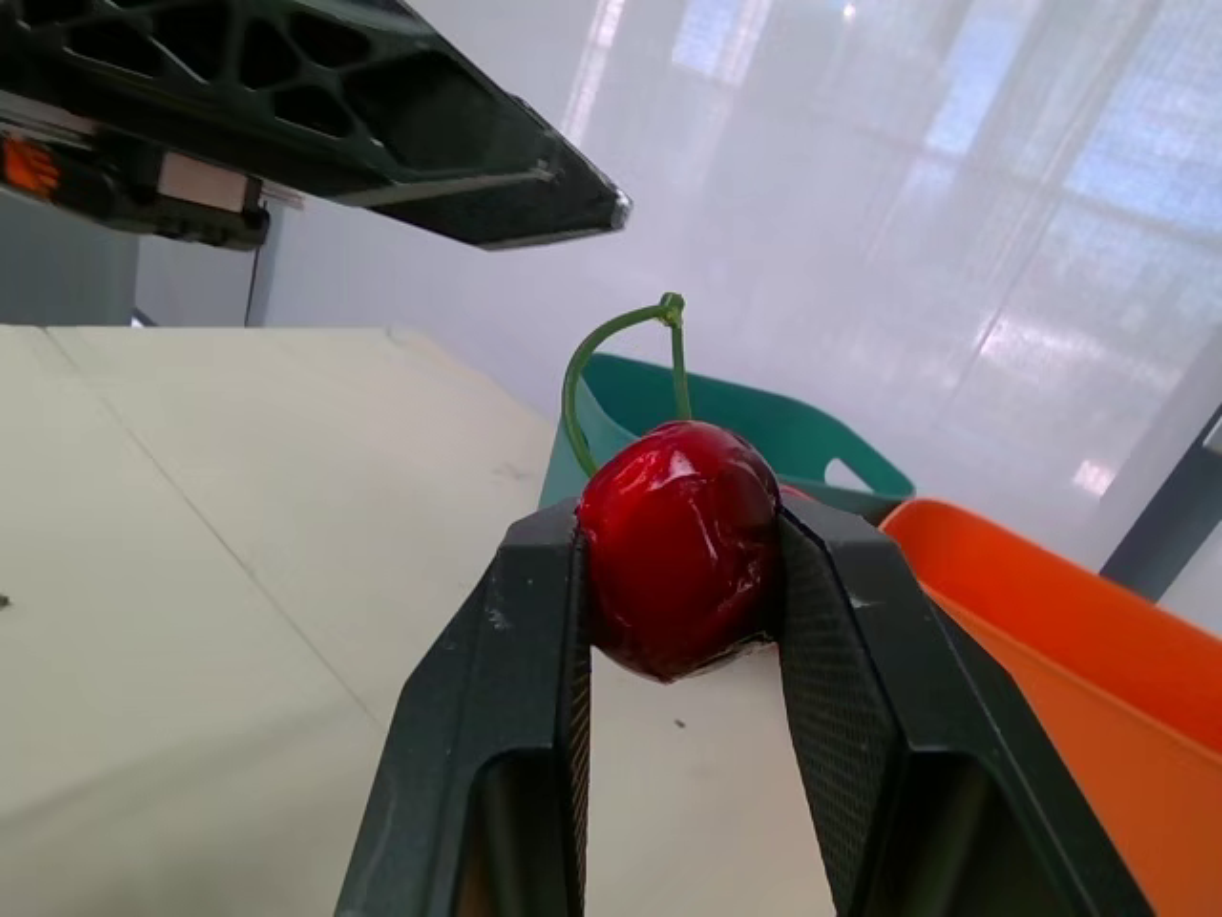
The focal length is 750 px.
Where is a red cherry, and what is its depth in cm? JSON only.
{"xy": [676, 514], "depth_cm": 8.3}
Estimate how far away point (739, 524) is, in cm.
8.5
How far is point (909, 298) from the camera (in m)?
0.71
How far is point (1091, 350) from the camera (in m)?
0.63
